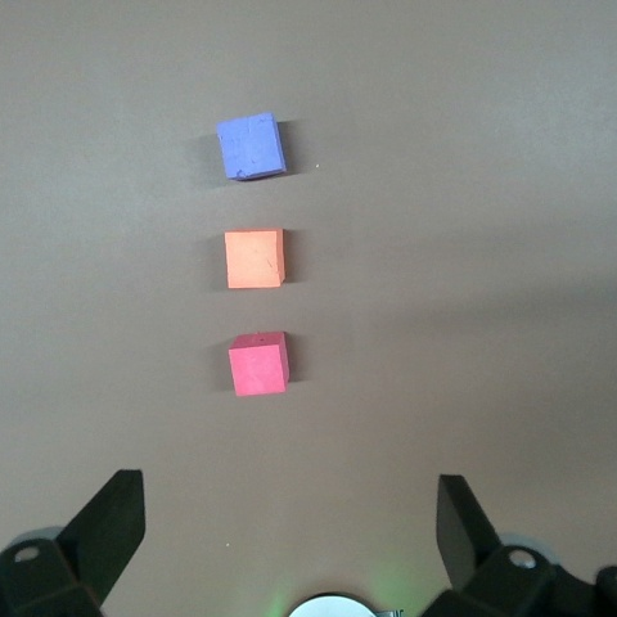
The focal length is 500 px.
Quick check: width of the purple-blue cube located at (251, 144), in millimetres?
65
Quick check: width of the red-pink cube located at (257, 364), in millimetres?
68
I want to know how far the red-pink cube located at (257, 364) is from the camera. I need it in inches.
23.1
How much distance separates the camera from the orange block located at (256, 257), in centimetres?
55.7
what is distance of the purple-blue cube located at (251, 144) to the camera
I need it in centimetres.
53.2
